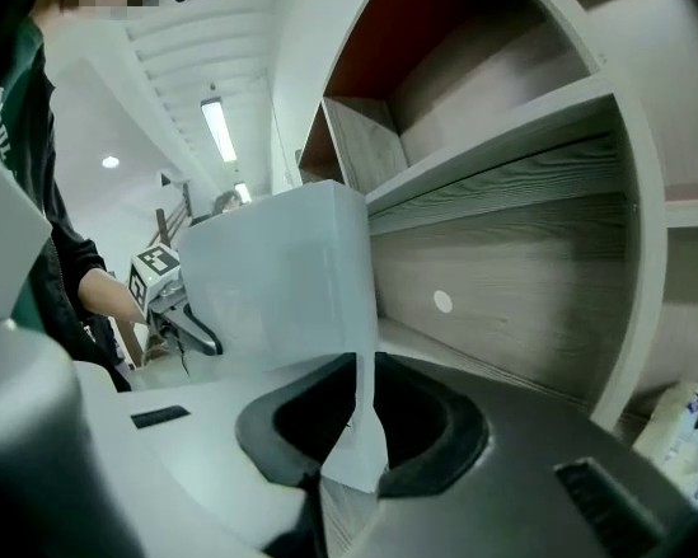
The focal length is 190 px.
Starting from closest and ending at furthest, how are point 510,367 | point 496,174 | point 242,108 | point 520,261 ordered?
point 496,174
point 520,261
point 510,367
point 242,108

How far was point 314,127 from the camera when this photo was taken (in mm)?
345

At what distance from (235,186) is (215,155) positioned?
107.6cm

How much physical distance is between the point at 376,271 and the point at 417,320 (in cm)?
19.6

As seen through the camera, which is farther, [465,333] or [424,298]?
[424,298]

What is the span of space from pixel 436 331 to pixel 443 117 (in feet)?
1.412

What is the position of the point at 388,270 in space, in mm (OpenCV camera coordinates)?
(110, -24, 529)

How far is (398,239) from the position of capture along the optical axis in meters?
0.436

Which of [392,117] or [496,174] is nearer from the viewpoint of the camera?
[496,174]

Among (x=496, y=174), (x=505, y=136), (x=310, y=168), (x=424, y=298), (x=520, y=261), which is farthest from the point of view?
(x=310, y=168)

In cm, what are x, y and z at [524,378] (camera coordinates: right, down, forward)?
(28.7, 17.5, 23.2)

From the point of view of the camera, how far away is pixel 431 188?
0.261 m

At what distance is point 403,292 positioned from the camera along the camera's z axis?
1.647 ft

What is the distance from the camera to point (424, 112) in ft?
0.770

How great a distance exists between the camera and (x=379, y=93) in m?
0.263

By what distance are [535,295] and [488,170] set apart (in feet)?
0.583

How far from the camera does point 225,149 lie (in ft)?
6.980

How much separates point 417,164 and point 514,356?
33.1cm

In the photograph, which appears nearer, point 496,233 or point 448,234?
point 496,233

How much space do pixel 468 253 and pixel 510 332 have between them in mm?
147

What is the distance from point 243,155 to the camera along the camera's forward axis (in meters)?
2.661

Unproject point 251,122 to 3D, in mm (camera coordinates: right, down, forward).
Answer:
(-1384, -2080, 1999)

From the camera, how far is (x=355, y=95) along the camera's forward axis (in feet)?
0.859
